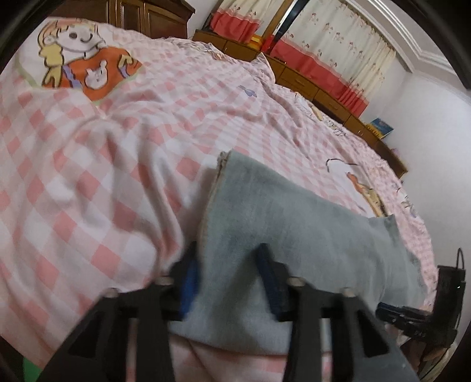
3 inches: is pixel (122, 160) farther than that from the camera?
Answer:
Yes
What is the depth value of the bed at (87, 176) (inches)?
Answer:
Approximately 4 inches
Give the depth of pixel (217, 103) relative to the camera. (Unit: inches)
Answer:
Approximately 11 inches
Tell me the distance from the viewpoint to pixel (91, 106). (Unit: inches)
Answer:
Approximately 5 inches
